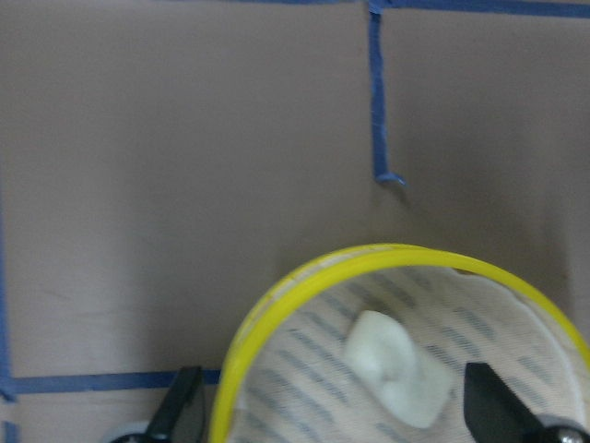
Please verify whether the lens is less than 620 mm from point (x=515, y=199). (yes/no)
Yes
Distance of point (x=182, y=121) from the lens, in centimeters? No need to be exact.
About 27 cm
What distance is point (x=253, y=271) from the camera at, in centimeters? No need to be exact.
About 28 cm
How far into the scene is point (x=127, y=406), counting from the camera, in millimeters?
About 267 mm
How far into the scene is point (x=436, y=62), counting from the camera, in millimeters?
About 289 mm
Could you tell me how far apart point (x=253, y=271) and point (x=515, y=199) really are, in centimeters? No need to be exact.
About 18 cm
